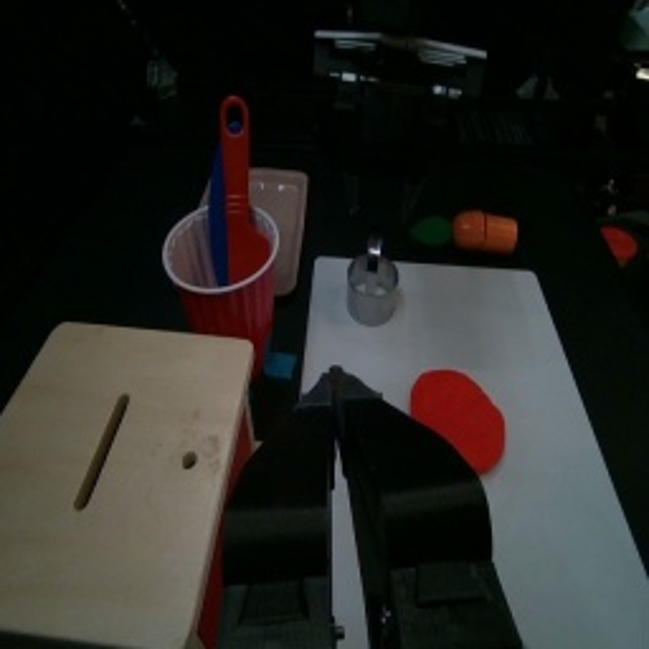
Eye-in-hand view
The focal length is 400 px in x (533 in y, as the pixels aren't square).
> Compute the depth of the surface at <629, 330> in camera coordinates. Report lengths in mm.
417
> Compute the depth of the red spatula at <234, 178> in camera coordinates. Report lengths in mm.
332
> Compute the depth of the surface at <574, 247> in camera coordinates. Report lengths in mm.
492
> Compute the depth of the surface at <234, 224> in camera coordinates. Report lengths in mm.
341
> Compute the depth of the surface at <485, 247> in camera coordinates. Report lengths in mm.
478
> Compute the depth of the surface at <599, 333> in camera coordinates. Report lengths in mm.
416
